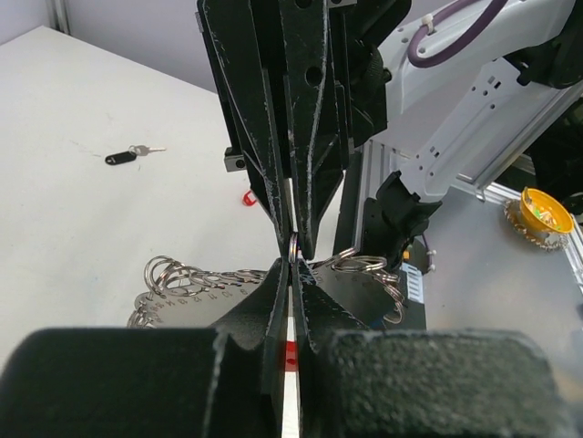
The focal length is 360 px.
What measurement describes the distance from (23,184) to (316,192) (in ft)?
1.67

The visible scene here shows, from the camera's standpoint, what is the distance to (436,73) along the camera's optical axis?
12.26 inches

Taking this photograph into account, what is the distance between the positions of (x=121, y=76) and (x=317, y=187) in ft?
2.31

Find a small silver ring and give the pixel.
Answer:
[293,245]

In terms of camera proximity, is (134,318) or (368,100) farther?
(134,318)

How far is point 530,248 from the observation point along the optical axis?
773 millimetres

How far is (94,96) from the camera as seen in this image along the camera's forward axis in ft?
2.13

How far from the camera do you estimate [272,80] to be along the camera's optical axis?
0.17 m

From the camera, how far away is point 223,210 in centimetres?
57.9

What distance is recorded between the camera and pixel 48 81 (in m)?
0.64

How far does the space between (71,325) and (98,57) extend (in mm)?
571

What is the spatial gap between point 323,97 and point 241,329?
0.12m

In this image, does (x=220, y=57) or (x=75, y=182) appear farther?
(x=75, y=182)

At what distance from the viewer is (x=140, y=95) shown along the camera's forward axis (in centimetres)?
68.9

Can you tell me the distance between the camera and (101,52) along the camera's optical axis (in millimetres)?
733

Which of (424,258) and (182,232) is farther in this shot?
(424,258)

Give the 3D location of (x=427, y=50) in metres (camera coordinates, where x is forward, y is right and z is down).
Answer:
(0.299, 0.113, -0.146)

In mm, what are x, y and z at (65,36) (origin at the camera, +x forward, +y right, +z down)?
(728, -471, -386)
